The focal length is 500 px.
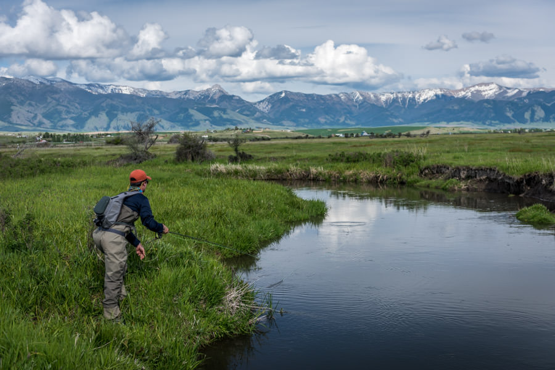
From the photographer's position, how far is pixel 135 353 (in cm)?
823

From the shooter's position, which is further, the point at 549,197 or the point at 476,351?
the point at 549,197

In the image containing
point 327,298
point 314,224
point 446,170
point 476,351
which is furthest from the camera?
point 446,170

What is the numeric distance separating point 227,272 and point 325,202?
57.9 ft

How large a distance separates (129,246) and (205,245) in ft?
19.9

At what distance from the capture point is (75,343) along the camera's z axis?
7.12 m

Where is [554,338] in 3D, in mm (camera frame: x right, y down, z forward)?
(5727, 3173, 10328)

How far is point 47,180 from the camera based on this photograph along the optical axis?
28984 mm

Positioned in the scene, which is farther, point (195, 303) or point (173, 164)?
point (173, 164)

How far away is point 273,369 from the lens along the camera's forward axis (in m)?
9.23

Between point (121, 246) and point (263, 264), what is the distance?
302 inches

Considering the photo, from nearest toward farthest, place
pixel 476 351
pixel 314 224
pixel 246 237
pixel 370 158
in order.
pixel 476 351 < pixel 246 237 < pixel 314 224 < pixel 370 158

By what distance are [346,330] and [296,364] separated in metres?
1.86

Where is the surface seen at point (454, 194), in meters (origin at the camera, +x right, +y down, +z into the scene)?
(12.60, 0.68, 35.44)

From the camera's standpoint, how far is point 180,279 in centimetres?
1051

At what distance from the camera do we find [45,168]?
34656 mm

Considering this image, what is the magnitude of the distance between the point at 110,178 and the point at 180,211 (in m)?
12.1

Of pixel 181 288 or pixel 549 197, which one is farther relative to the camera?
pixel 549 197

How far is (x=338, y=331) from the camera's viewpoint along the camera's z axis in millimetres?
10734

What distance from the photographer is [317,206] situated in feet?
88.1

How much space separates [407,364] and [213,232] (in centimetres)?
968

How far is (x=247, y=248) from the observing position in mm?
17703

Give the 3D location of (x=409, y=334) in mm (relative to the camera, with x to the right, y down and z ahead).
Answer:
(2818, 3185, 10625)
